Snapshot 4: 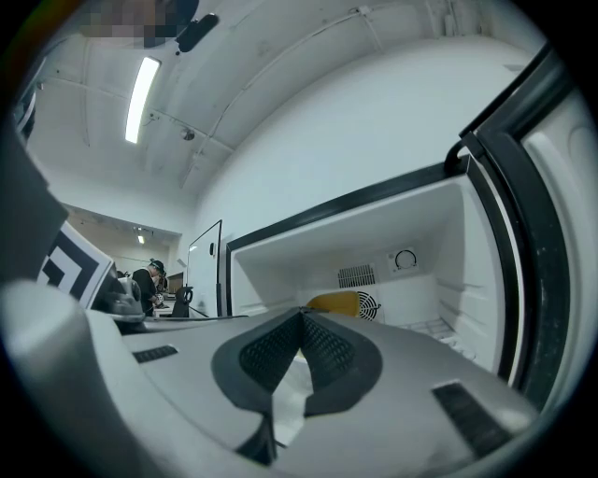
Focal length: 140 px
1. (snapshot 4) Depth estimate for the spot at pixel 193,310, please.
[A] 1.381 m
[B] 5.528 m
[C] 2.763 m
A
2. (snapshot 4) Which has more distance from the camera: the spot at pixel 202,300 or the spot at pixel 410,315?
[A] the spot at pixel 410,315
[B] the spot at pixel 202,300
B
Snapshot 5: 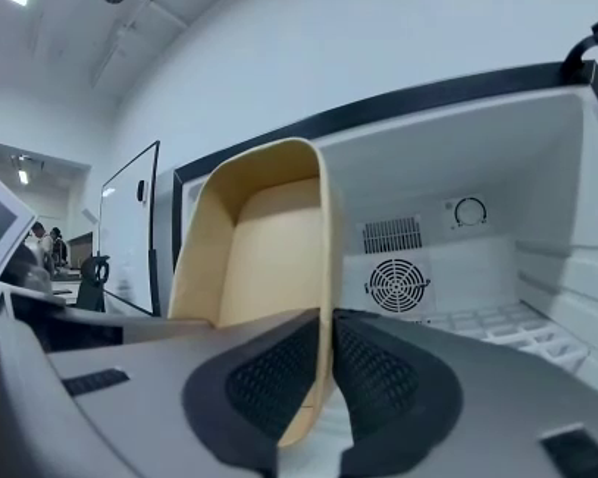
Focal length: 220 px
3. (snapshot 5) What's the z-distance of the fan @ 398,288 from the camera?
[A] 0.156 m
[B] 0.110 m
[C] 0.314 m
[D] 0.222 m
C
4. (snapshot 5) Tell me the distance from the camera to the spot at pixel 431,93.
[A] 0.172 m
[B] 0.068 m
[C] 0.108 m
C
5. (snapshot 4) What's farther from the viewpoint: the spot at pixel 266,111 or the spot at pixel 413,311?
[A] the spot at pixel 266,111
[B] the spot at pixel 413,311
A
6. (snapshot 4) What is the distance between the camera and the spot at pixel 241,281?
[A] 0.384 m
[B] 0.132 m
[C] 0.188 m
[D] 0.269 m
D
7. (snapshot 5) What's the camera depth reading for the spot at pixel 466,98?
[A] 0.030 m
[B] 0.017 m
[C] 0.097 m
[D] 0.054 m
C
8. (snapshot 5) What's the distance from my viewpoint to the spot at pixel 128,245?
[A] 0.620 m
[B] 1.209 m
B
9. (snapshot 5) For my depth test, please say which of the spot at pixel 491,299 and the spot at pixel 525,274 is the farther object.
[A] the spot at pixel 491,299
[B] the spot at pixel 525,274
A
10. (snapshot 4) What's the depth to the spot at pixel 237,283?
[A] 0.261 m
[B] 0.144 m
A
